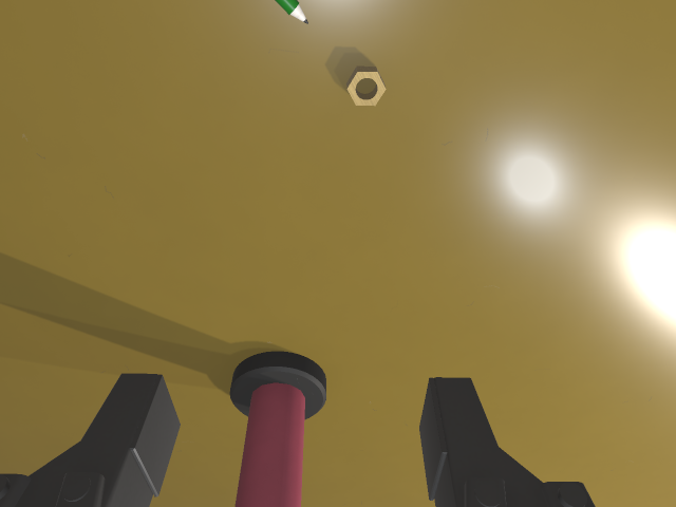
distance the nut located at (x=368, y=97) to point (x=388, y=274): 144 mm
Euclidean point (x=496, y=54)–point (x=71, y=290): 350 mm
the nut located at (x=368, y=97) distance to camera: 269 mm
